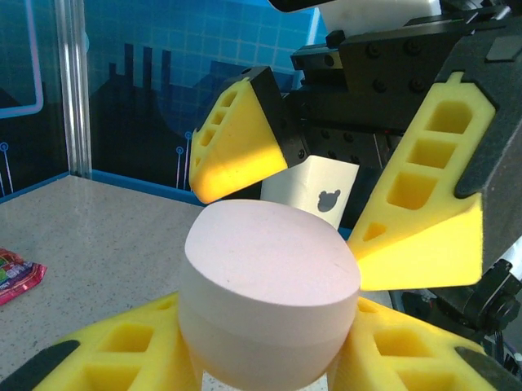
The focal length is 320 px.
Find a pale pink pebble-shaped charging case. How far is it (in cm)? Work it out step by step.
Pixel: (271, 277)
Opposite edges: (181, 283), (355, 312)
Size in pixels = sqrt((355 - 181)^2 + (312 - 283)^2) = 176 px
Actual size ≈ 3.5 cm
Distance from the camera = focal length * actual size / size in pixels = 320 * 3.5 / 176 = 6.4 cm
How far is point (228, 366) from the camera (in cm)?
6.1
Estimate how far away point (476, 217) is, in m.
0.073
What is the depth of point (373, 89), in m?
0.136
